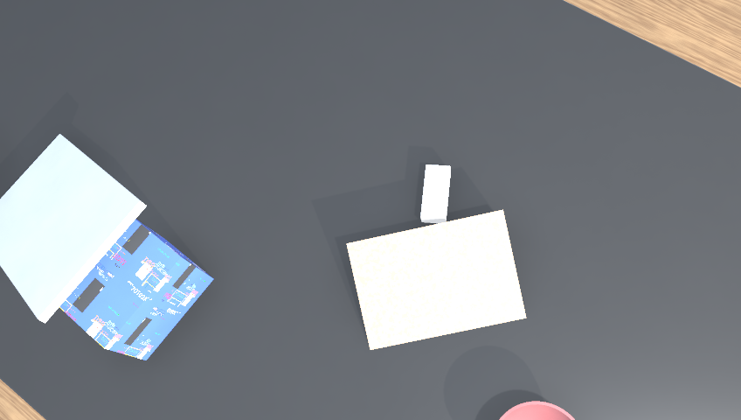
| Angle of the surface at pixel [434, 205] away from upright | 90° |
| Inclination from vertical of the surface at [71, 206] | 64° |
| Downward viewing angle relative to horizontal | 70° |
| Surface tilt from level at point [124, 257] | 0° |
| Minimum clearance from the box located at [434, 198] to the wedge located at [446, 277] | 1 centimeter |
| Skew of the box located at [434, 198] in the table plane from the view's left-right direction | 83° |
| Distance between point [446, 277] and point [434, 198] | 8 centimeters |
